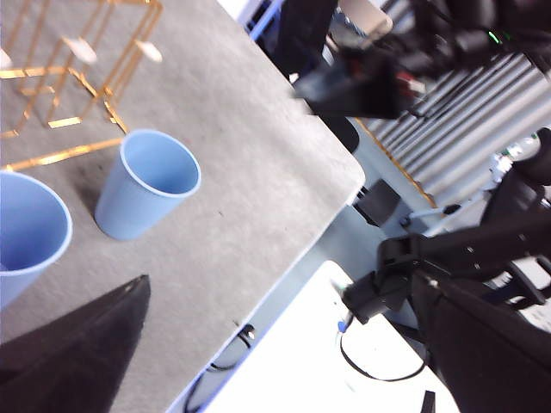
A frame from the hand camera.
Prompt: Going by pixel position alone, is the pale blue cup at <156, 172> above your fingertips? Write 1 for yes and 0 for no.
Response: 1

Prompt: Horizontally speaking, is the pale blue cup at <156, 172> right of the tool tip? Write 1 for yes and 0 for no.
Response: 0

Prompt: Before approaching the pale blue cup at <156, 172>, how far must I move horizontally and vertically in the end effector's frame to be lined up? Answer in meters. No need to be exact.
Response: 0.13 m left; 0.04 m down

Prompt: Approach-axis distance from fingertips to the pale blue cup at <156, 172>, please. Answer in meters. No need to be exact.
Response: 0.29 m

